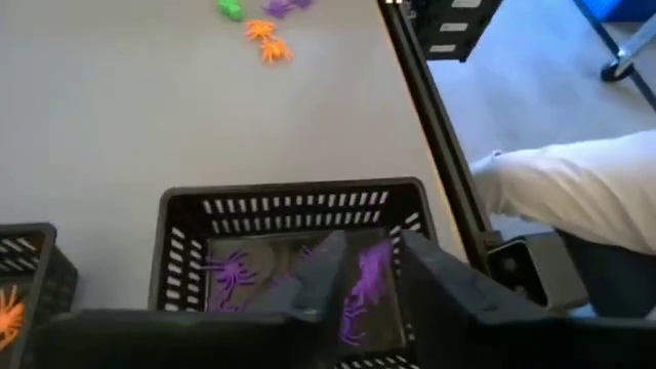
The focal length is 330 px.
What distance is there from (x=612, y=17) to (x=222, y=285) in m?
2.600

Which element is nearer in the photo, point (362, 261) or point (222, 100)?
point (362, 261)

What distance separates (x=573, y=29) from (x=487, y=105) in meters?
0.904

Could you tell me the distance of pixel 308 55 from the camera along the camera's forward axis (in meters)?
0.335

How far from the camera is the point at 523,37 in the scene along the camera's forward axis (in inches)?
69.16

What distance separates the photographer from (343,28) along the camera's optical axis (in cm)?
35.9

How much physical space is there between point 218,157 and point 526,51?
193.2cm

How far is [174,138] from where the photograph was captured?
0.276m

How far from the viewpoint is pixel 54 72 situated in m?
0.292

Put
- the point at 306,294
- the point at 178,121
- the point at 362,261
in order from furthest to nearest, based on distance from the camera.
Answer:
the point at 178,121 > the point at 362,261 > the point at 306,294

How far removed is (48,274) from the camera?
17.4 centimetres

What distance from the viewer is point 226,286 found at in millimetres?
223

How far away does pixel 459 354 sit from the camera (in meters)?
0.063

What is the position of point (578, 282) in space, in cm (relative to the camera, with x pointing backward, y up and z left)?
(-19.6, -5.6, -14.8)

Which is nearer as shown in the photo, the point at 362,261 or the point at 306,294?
the point at 306,294

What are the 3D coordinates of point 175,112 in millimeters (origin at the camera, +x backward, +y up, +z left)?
(-287, 66, 135)

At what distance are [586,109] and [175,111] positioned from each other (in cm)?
187.1

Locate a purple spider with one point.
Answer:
(361,292)
